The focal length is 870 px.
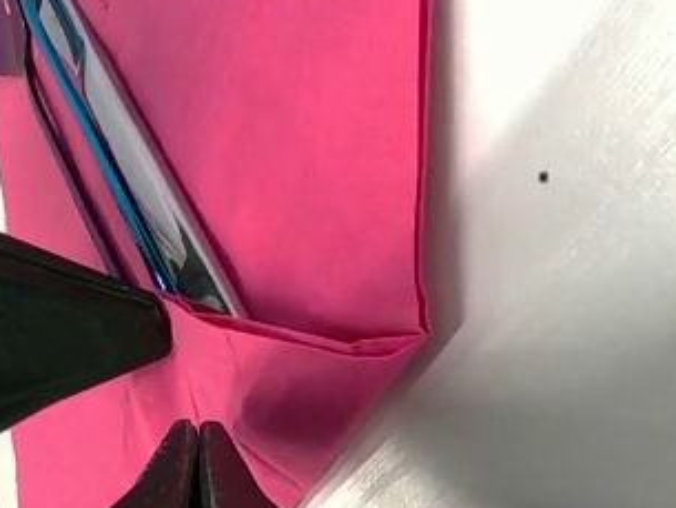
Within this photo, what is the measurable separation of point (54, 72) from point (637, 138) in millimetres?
169

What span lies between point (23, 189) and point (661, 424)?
214 mm

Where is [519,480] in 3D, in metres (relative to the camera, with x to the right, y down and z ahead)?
(0.025, 0.031, 0.120)

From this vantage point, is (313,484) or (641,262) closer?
(641,262)

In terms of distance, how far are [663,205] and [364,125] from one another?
1.98 inches

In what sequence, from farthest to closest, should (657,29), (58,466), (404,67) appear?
(58,466) > (404,67) > (657,29)

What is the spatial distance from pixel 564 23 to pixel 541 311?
35 millimetres

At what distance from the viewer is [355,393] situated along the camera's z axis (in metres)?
0.14

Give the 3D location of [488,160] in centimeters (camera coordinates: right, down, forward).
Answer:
(2.0, -1.2, 12.1)

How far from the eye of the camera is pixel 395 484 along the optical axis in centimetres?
14.1

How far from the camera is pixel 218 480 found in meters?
0.11

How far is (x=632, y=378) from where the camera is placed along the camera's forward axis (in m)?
0.11

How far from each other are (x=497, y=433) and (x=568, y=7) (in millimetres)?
55

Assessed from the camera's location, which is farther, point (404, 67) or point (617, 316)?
point (404, 67)

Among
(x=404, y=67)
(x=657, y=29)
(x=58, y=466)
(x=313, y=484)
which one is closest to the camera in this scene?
(x=657, y=29)

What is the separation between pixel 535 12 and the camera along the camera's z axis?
0.11 m

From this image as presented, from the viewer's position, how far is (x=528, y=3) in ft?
0.38

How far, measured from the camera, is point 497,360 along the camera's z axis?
4.81 inches

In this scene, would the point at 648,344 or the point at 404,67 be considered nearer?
the point at 648,344

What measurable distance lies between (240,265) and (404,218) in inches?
1.84

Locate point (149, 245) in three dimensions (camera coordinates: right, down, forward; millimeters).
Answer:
(-43, -2, 197)

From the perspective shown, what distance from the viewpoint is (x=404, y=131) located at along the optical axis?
0.13 metres

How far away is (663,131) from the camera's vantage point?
10.2 cm
